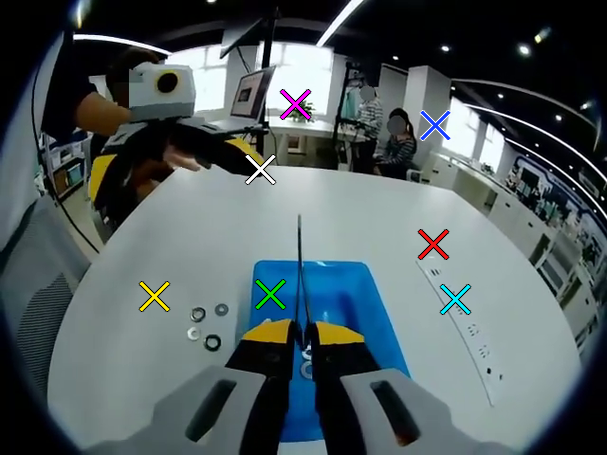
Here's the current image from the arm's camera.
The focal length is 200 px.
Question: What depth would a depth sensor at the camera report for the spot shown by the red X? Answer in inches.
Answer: 14.2 inches

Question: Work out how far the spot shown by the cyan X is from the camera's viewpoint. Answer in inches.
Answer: 9.4 inches

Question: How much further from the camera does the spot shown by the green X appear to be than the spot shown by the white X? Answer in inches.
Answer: 2.4 inches

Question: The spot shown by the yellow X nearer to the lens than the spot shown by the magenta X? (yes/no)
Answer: Yes

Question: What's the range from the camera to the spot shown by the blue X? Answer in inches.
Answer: 114.0 inches

